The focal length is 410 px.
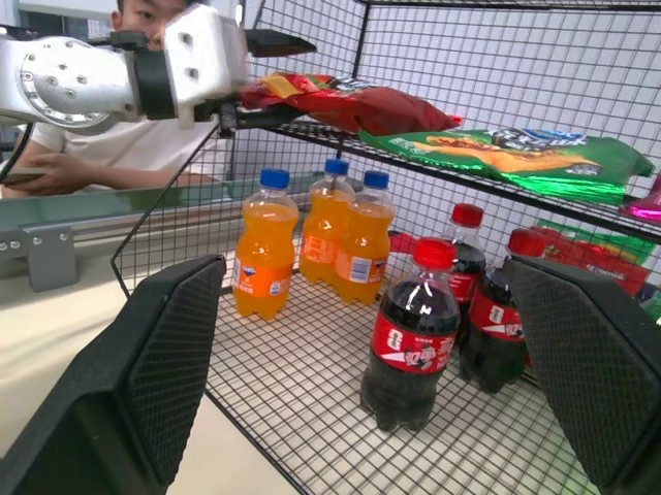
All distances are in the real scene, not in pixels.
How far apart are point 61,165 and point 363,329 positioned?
2.474 ft

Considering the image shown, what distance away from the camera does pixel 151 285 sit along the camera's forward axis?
0.075 m

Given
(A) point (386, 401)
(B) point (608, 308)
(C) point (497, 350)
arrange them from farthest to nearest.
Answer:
(C) point (497, 350) > (A) point (386, 401) > (B) point (608, 308)

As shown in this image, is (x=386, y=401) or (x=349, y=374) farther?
(x=349, y=374)

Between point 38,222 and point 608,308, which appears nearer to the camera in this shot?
point 608,308

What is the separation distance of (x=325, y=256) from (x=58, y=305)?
0.975 ft

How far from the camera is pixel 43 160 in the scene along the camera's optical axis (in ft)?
2.709

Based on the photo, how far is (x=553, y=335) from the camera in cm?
8.2

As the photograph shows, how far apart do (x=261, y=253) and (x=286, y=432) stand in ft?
0.561

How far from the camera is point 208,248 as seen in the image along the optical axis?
1.918 ft

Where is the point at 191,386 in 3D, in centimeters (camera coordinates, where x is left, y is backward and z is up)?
(2.6, -7.9, -2.7)

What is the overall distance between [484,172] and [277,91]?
152 mm

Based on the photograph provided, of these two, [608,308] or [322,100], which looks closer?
[608,308]

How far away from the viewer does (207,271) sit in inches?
3.45

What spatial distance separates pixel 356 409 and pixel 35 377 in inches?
10.33

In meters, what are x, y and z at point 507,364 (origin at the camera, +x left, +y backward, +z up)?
(-0.171, -0.381, -0.112)

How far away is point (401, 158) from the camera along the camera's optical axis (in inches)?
10.09

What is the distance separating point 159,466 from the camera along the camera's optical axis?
2.59 inches

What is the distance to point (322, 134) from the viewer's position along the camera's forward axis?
13.09 inches

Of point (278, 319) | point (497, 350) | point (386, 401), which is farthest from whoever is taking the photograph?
point (278, 319)

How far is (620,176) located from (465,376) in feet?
0.829

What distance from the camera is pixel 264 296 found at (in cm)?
42.6

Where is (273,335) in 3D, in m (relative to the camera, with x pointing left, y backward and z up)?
(0.055, -0.424, -0.093)
